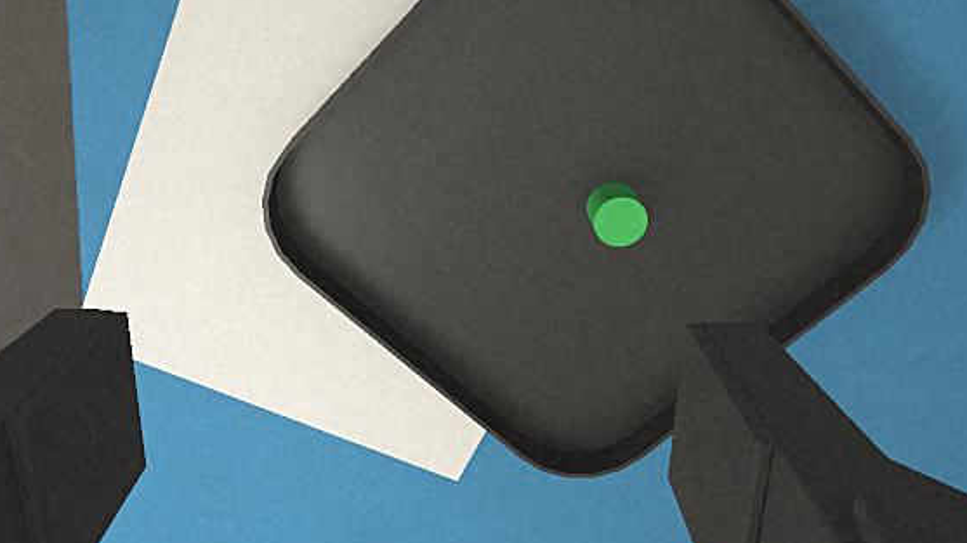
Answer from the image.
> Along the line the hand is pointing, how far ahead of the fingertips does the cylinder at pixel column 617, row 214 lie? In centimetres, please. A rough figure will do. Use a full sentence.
The approach-axis offset between the TCP and the cylinder at pixel column 617, row 214 is 25 cm.
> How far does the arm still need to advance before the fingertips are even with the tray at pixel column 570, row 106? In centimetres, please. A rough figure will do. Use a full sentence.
In the pointing direction, the distance still to close between the jaws and the tray at pixel column 570, row 106 is 27 cm.
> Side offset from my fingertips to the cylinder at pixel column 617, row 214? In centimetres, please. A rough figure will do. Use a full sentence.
The lateral shift required before the jaws line up with the cylinder at pixel column 617, row 214 is 8 cm to the right.
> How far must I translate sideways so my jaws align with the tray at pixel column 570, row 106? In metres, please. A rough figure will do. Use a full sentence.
The left/right displacement of the tray at pixel column 570, row 106 relative to the tool tip is 0.06 m to the right.
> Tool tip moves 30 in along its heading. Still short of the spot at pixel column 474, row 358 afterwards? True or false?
False.
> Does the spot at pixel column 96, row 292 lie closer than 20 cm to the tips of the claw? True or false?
False.
